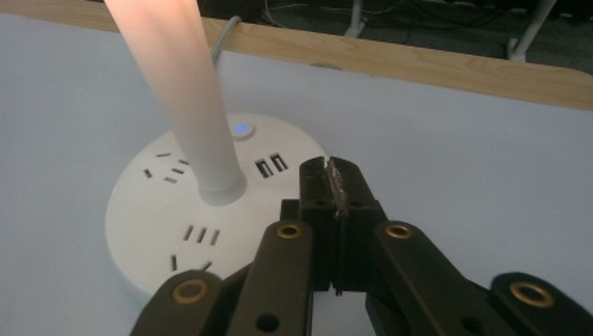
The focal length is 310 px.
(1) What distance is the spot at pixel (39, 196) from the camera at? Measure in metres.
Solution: About 0.19 m.
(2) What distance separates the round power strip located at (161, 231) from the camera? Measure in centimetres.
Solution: I'd say 14 cm.
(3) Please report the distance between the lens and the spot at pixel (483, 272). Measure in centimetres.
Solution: I'd say 15 cm.
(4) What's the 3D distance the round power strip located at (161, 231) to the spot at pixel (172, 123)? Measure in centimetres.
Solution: approx 6 cm
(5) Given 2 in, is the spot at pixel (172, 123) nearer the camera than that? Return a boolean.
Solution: False
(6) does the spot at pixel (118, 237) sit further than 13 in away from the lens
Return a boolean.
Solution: False
